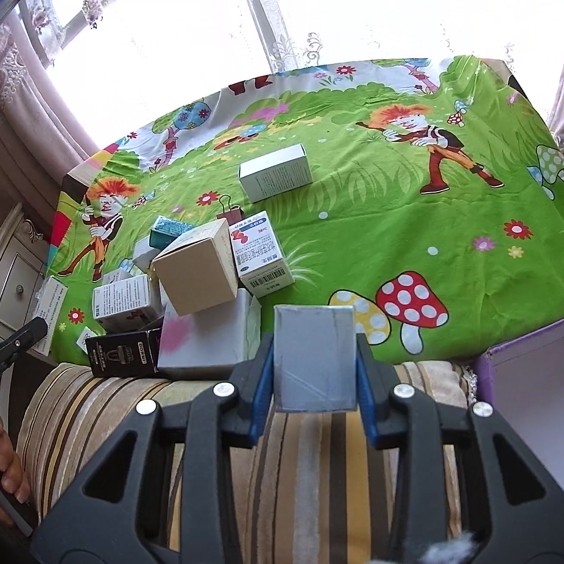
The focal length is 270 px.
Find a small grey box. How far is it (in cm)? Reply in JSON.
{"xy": [315, 345], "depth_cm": 10.1}
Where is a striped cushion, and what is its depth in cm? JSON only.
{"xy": [312, 492], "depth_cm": 8.8}
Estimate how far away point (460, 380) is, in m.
0.16
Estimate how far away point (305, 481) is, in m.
0.09
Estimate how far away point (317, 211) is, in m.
0.29
